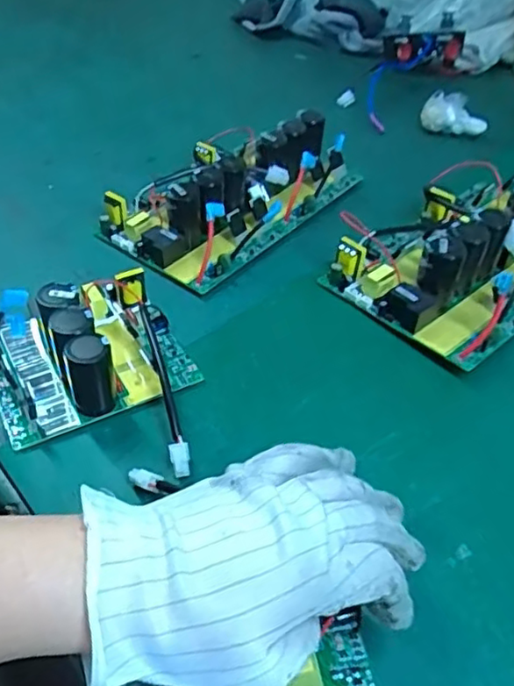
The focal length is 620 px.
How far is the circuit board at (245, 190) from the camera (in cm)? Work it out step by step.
Opposite edges: (111, 247), (324, 116)
Physical size ≈ 23.4 cm
Size in the image = √((324 − 111)² + (247 − 116)²) = 250 px
Depth = focal length × physical size ÷ size in the image = 620 × 23.4 ÷ 250 = 58.0 cm
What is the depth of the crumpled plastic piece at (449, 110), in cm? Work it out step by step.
Opposite edges: (419, 115), (487, 123)
Physical size ≈ 7.6 cm
Size in the image = √((487 − 419)² + (123 − 115)²) = 68 px
Depth = focal length × physical size ÷ size in the image = 620 × 7.6 ÷ 68 = 69.3 cm
